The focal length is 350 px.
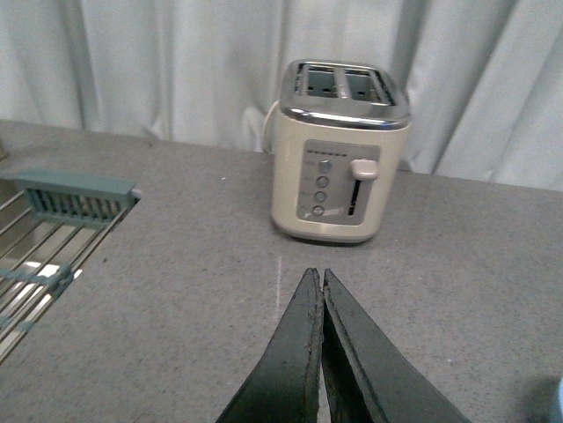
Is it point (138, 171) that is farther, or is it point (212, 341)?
point (138, 171)

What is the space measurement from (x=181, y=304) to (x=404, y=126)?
0.308m

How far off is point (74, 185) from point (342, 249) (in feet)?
1.399

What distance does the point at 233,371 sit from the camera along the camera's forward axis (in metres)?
0.323

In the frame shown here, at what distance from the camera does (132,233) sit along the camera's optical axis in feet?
1.539

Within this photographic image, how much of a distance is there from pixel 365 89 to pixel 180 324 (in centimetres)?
36.4

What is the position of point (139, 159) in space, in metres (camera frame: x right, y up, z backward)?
(-0.257, 0.103, -0.634)

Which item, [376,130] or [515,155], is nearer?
[376,130]

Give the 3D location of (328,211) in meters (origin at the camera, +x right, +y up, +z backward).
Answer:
(0.057, 0.007, -0.427)

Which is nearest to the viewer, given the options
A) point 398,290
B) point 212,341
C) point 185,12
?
point 212,341

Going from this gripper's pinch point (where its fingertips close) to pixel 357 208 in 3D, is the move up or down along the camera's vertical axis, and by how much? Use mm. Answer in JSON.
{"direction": "up", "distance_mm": 28}

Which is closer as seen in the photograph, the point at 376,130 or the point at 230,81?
the point at 376,130

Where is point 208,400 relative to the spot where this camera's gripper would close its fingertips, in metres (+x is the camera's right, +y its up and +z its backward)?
(-0.073, -0.140, -0.199)

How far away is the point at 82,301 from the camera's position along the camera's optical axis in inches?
14.80

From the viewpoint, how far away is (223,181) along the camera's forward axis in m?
0.591

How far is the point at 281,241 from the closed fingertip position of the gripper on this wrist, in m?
0.372

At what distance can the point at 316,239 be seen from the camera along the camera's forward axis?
461mm

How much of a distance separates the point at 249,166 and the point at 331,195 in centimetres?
26.0

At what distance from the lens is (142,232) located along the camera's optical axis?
0.474 m

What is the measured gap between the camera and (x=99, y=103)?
0.672m

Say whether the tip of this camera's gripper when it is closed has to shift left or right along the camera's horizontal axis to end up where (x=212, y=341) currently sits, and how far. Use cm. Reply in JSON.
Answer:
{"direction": "left", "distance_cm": 7.8}

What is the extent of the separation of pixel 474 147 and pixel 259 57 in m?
0.400

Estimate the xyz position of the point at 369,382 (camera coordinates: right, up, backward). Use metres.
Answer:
(0.015, -0.029, -0.061)

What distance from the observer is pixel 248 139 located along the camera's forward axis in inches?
26.84

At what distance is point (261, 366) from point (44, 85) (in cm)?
80.7

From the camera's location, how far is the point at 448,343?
14.31 inches

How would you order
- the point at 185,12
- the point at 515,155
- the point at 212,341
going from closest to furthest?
the point at 212,341, the point at 185,12, the point at 515,155
